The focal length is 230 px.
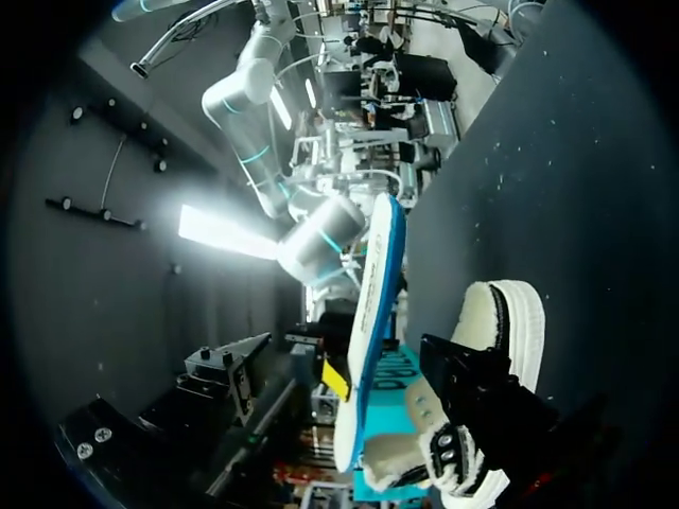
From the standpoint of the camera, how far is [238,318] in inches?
133.36

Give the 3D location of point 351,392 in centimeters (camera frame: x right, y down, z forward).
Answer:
(0.5, 10.4, 15.3)

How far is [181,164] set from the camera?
78.24 inches

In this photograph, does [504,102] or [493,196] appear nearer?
[504,102]

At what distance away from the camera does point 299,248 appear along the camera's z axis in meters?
0.388

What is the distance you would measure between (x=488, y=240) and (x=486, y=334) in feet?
0.421

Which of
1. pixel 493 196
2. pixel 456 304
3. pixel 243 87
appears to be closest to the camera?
pixel 493 196

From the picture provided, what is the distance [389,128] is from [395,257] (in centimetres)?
249.2

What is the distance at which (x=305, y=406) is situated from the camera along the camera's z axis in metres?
3.765

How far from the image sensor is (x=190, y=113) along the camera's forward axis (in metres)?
1.829

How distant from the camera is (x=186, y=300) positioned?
2.299 m

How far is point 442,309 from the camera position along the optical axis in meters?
0.372

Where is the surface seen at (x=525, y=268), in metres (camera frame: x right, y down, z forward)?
(0.159, 0.008, 0.151)

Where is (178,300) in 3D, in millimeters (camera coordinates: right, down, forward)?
(-2052, 499, 2176)

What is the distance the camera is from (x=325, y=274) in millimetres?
407

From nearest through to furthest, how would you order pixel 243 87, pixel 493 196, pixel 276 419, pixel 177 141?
pixel 493 196, pixel 243 87, pixel 177 141, pixel 276 419

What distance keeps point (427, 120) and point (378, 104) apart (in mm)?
625

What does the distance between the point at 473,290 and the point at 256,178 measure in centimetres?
64.4

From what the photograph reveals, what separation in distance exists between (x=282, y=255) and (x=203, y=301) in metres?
2.923

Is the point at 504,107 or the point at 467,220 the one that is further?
the point at 467,220

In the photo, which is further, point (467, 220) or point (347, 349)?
point (467, 220)

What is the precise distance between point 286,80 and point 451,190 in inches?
220.89

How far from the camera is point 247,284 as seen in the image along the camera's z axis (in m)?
3.698
